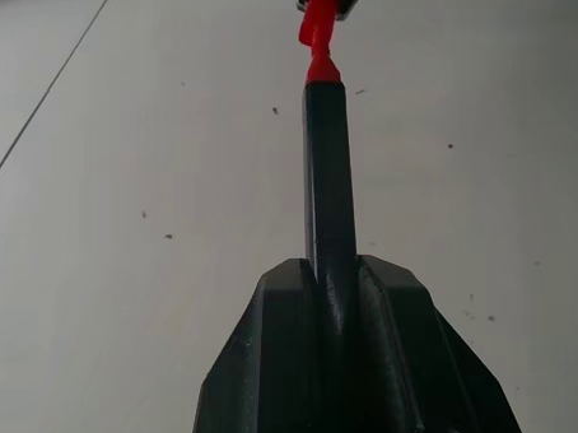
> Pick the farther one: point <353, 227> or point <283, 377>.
That would be point <353, 227>.
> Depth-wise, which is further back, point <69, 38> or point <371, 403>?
Point <69, 38>.
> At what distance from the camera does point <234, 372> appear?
Somewhere near 3 inches.
